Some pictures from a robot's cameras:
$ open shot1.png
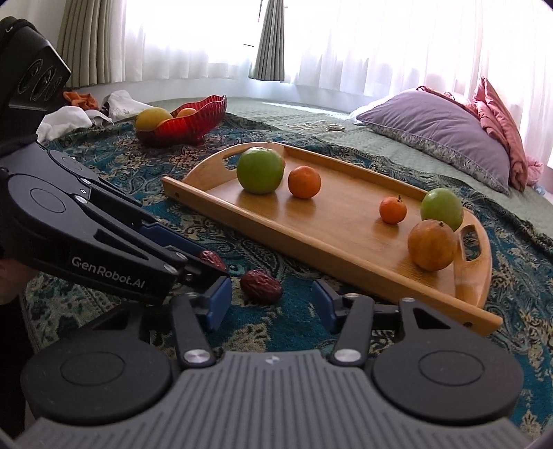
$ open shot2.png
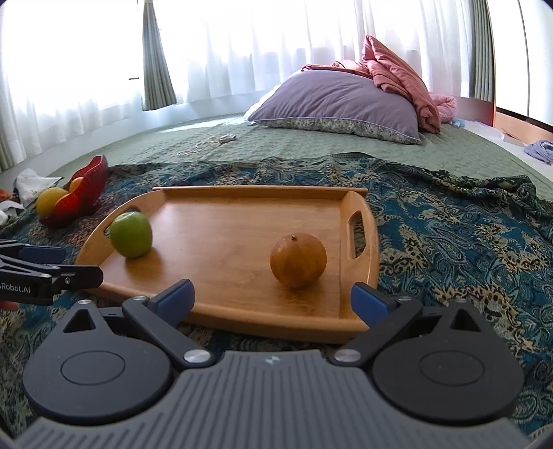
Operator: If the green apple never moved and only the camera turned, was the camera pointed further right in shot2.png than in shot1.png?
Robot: Yes.
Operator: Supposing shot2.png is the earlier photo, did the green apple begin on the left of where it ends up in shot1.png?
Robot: Yes.
